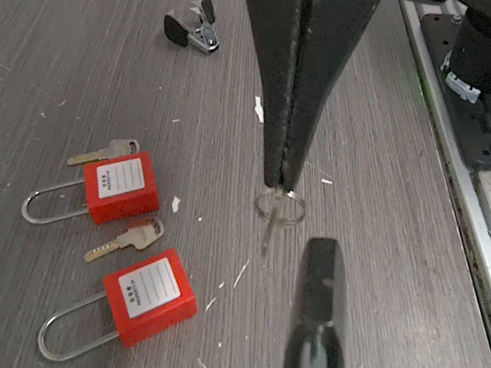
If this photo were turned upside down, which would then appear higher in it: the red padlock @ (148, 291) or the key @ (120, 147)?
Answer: The red padlock.
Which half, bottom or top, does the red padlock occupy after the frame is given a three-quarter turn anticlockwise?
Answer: Top.
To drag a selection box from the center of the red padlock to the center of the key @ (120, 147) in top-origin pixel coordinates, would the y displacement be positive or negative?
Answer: Negative.
